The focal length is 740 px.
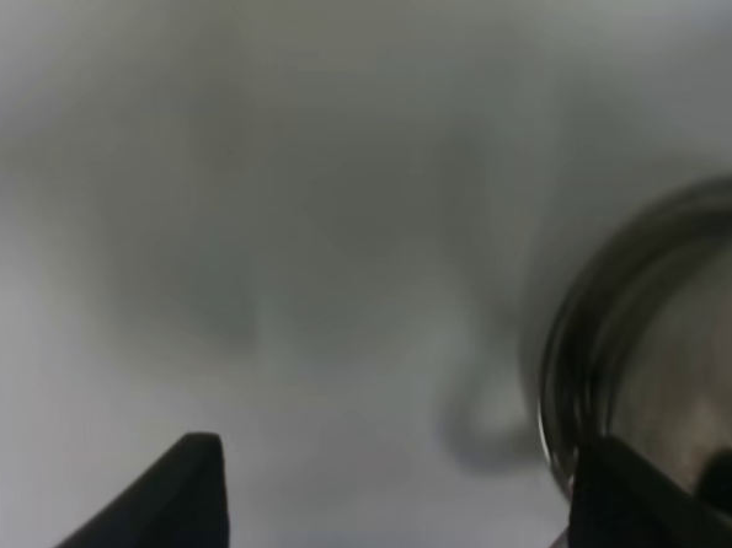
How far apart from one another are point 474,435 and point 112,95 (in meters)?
0.111

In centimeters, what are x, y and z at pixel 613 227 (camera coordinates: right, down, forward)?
(5.9, -1.1, 17.6)

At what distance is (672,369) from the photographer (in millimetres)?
185

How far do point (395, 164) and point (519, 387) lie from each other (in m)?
0.061

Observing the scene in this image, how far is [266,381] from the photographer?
170mm

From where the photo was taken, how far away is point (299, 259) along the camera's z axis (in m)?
0.166

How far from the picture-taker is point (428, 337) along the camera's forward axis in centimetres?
17.2

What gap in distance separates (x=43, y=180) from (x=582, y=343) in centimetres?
12.7

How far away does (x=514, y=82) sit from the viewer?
168mm

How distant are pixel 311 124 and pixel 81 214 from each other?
5.2 centimetres

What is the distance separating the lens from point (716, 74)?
0.175 meters

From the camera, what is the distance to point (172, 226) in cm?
16.2

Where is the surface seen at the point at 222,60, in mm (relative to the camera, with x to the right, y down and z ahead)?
(-30, -45, 159)

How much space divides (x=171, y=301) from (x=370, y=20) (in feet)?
0.246

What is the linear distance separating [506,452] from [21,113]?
13.1cm

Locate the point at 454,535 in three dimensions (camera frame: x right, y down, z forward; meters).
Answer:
(0.022, 0.064, 0.181)

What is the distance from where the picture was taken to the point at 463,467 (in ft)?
0.585

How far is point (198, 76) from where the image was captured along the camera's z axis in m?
0.158
